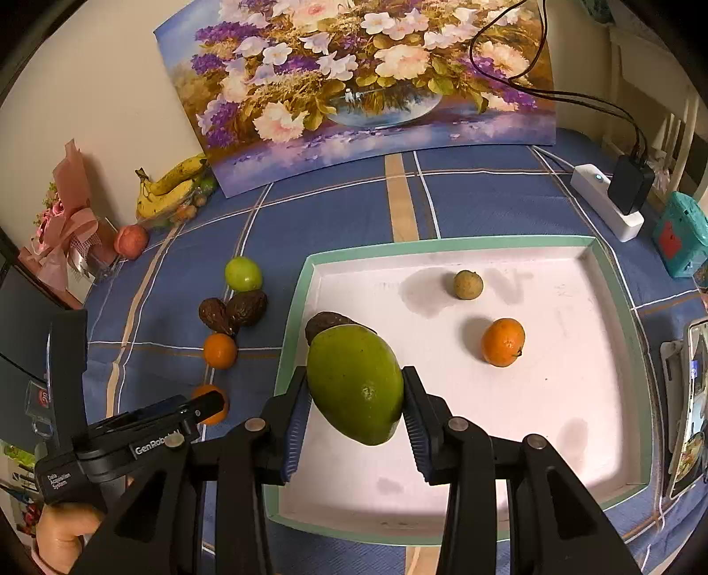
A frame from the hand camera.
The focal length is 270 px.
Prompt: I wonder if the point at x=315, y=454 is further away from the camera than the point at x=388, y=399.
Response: yes

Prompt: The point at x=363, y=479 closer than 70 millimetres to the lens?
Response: no

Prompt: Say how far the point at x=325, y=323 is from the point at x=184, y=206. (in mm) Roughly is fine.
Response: 416 millimetres

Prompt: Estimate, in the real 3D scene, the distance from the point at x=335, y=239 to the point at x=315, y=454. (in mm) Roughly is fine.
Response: 211 millimetres

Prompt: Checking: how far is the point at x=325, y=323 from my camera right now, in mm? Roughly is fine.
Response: 201 millimetres

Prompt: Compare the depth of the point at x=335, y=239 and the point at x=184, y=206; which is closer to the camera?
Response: the point at x=335, y=239

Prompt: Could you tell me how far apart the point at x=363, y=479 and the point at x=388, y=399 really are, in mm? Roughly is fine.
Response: 112 millimetres

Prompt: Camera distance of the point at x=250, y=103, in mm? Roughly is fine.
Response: 303 millimetres

